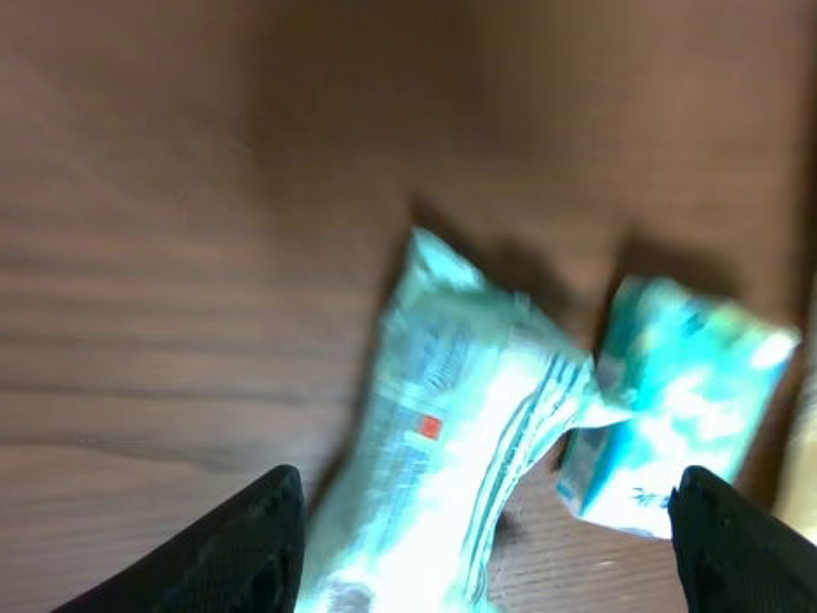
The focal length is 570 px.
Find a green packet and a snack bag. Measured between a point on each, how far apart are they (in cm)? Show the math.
Green packet: at (485, 388), depth ≈ 14.8 cm
Snack bag: at (694, 360), depth ≈ 16.4 cm
Offset in the image plane ≈ 6.1 cm
Depth offset = 16.4 − 14.8 = 1.6 cm
Total distance = √(offset in the image plane² + depth offset²) = √(6.1² + 1.6²) = 6.3 cm
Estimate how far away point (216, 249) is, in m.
0.158
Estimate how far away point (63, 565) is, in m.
0.162
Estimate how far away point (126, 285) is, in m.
0.155
